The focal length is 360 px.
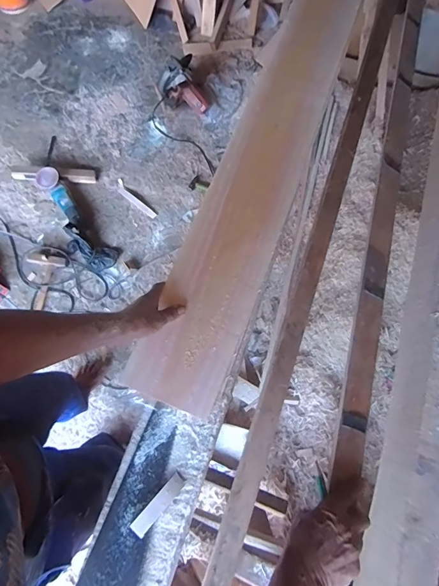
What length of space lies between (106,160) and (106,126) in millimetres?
186

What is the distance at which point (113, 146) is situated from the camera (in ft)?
5.283

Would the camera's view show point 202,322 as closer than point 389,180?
Yes

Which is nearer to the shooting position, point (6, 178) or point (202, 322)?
point (202, 322)

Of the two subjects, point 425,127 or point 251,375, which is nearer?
point 251,375

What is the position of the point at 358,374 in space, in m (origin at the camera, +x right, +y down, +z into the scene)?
(0.236, 0.139, 0.615)

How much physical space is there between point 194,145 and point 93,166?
458 mm

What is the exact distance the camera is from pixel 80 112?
1.653 metres

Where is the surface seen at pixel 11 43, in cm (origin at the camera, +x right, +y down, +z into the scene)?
(-101.8, -122.1, 176.8)

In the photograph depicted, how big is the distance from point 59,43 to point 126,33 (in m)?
0.331

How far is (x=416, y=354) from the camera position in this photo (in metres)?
0.703

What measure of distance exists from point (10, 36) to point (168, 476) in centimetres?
218.2

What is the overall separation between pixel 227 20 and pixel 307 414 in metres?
1.881

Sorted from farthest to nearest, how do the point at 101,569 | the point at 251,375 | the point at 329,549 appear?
the point at 251,375 > the point at 101,569 > the point at 329,549

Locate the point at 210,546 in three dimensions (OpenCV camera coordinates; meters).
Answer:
(-0.017, 0.464, 0.660)

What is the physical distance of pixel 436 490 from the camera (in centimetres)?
58.2

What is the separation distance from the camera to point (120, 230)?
1497 mm

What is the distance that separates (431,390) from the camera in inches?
24.92

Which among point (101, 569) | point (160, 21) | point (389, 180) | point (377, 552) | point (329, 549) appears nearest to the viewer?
point (329, 549)

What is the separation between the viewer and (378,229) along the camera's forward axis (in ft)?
2.410

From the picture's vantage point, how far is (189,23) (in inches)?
71.60

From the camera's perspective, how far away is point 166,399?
611mm

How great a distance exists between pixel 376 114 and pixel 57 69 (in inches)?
58.09
